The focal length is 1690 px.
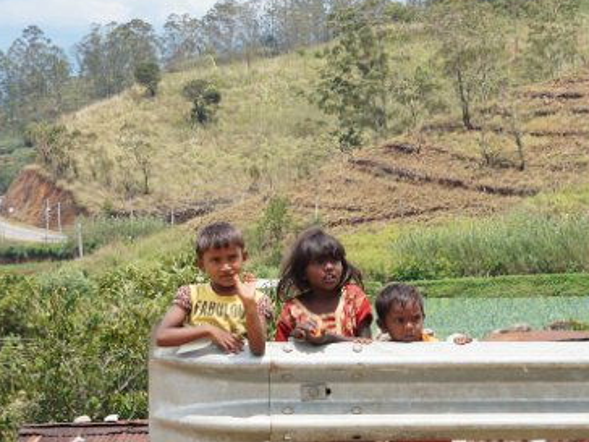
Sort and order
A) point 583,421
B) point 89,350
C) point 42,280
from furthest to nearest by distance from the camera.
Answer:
point 42,280 → point 89,350 → point 583,421

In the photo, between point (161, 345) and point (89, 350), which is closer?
point (161, 345)

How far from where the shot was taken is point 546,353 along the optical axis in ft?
18.7

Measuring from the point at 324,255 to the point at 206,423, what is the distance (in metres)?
0.76

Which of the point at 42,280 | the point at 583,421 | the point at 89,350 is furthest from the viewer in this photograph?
the point at 42,280

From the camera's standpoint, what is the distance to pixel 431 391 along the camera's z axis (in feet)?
18.8

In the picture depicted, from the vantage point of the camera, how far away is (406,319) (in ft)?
20.4

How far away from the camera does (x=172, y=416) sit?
606 cm

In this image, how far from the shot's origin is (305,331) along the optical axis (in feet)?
19.8

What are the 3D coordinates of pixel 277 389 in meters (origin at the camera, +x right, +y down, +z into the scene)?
(-0.06, 0.58, 5.83)

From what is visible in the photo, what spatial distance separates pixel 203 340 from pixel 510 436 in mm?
1128

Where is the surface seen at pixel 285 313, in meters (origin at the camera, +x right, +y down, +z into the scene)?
(-0.03, 0.34, 6.19)

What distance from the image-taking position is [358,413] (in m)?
5.77

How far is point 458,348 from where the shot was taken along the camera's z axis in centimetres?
581

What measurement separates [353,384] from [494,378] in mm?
480

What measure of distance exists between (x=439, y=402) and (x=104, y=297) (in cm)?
2912

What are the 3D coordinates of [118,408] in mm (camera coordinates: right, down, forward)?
(-3329, 3560, 31926)

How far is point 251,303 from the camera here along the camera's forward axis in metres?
5.73

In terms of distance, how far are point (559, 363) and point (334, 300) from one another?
94cm

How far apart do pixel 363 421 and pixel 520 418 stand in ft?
1.74

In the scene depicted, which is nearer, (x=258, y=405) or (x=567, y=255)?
(x=258, y=405)

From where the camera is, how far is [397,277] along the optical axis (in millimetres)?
67104
